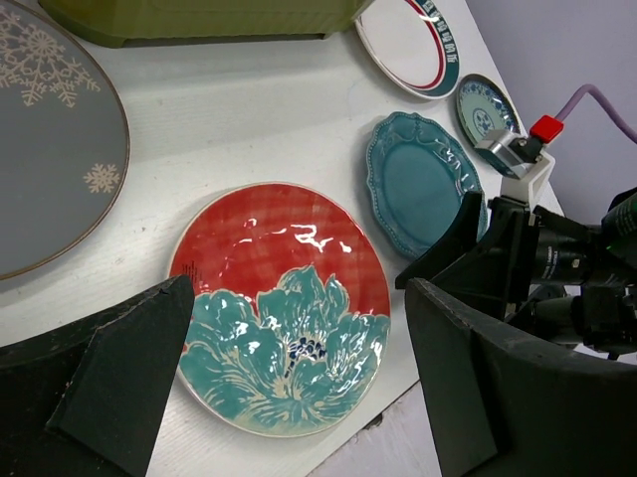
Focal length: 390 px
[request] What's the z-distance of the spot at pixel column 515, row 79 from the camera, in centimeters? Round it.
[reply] 72 cm
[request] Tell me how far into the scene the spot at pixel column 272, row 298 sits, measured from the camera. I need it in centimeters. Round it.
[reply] 35 cm
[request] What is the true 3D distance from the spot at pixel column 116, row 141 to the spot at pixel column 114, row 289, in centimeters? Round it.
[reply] 11 cm
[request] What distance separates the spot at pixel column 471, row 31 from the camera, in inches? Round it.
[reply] 26 in
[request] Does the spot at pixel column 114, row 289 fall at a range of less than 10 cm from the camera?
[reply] no
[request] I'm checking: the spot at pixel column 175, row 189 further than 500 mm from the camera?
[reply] no
